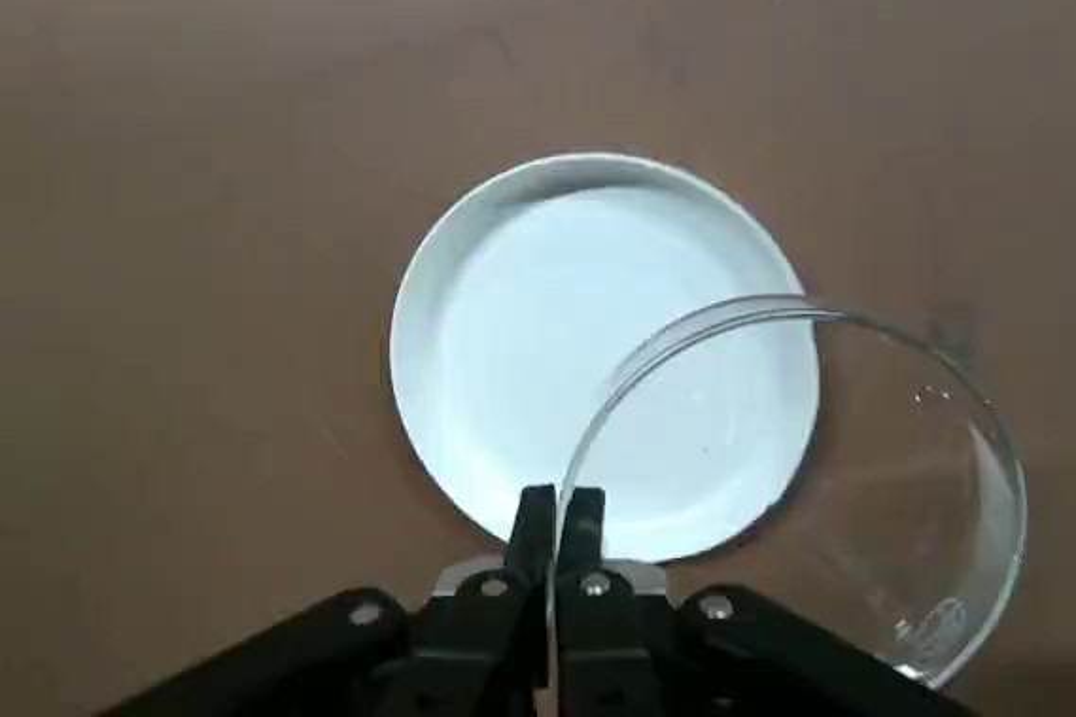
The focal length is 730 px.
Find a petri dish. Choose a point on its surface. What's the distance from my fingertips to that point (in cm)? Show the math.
Where the fingertips would meet: at (567, 522), depth ≈ 15.6 cm
Petri dish: at (893, 542), depth ≈ 32.5 cm
Forward = object depth − fingertip depth = 32.5 − 15.6 = 16.9 cm
Right of the fingertips ≈ 13.6 cm
Down from the fingertips ≈ 6.9 cm
Total distance = √(forward² + right² + down²) = √(16.9² + 13.6² + 6.9²) = 22.8 cm
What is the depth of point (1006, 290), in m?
0.297
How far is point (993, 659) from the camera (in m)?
0.327
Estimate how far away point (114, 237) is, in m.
0.362
